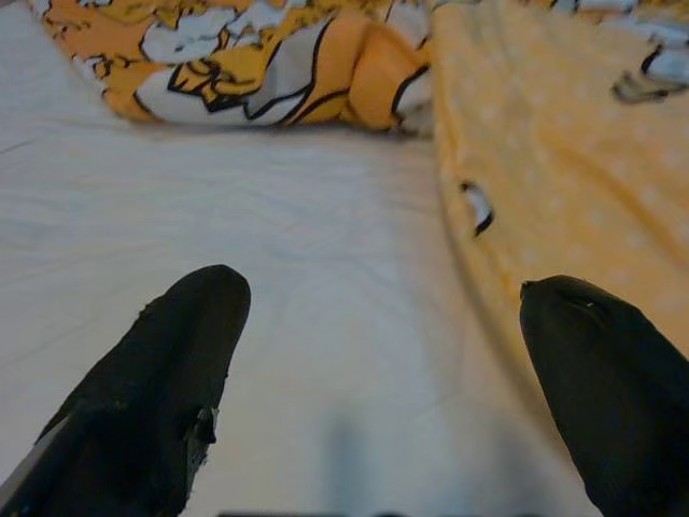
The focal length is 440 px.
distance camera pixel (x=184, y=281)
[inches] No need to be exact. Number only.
4

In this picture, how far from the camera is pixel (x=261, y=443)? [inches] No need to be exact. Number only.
9

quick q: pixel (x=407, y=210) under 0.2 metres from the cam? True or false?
false

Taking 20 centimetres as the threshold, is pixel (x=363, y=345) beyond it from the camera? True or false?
true

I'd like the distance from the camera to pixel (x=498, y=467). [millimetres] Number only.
219

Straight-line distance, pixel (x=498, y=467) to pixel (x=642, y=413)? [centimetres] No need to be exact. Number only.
18

